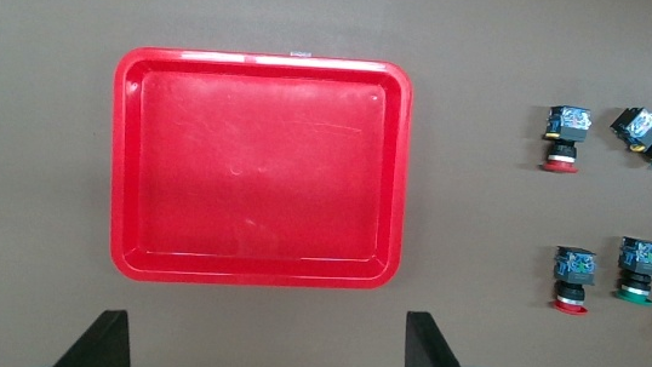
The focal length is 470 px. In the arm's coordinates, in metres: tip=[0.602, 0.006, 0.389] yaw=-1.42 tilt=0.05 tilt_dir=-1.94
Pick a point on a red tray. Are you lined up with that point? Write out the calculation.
Red tray: at (261, 164)
Spot straight below the gripper: (274, 159)
Offset right in the image ≈ -0.016 m
Offset up in the image ≈ -0.006 m
Image right, in the arm's axes = (cos(yaw), sin(yaw)) = (cos(-1.42), sin(-1.42)) = (0.150, -0.989)
Image up, in the arm's axes = (-sin(yaw), cos(yaw)) = (0.989, 0.150)
Move = offset right × image right + offset up × image up = -0.016 × (0.150, -0.989) + (-0.006) × (0.989, 0.150) = (-0.008, 0.015) m
New position = tip + move = (0.602, 0.006) + (-0.008, 0.015) = (0.594, 0.021) m
Length of the move = √((-0.008)² + 0.015²) = 0.017 m
Lined up (within 0.02 m)? 0.017 < 0.02, so yes
